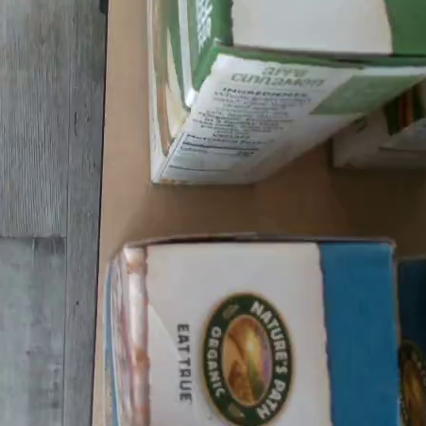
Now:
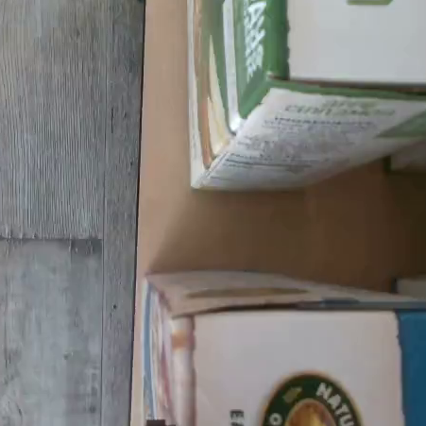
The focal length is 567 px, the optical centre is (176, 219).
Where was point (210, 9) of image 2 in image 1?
[167, 6]
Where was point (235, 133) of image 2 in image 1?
[190, 109]
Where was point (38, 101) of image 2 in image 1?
[3, 105]
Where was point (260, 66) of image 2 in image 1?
[209, 36]
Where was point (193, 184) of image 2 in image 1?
[153, 178]
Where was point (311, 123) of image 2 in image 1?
[254, 94]
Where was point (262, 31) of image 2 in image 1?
[210, 6]
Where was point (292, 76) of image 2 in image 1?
[235, 42]
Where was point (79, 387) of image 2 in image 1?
[42, 383]
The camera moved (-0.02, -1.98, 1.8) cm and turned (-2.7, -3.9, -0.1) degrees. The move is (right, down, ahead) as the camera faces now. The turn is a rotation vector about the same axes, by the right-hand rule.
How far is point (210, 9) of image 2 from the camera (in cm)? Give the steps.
Same point in image 1: (167, 6)
Lens distortion: small
Without the rotation = (167, 6) rotated by (2.7, 3.9, 0.1) degrees = (206, -25)
Parallax in y = -25 − 9 = -34 px
Pixels from centre = -25 − 219 = -244 px
Depth = (focal length × move down − pixels from centre × move ahead) / parallax = (567 × (-1.98) − (-244) × 1.8) / (-34) = (-1122.66 − (-439.2)) / (-34) = -683.46 / (-34) = 20.1 cm
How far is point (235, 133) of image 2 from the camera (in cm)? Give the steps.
Same point in image 1: (190, 109)
Lens distortion: small
Without the rotation = (190, 109) rotated by (2.7, 3.9, 0.1) degrees = (229, 81)
Parallax in y = 81 − 133 = -52 px
Pixels from centre = 81 − 219 = -138 px
Depth = (focal length × move down − pixels from centre × move ahead) / parallax = (567 × (-1.98) − (-138) × 1.8) / (-52) = (-1122.66 − (-248.4)) / (-52) = -874.26 / (-52) = 16.8 cm
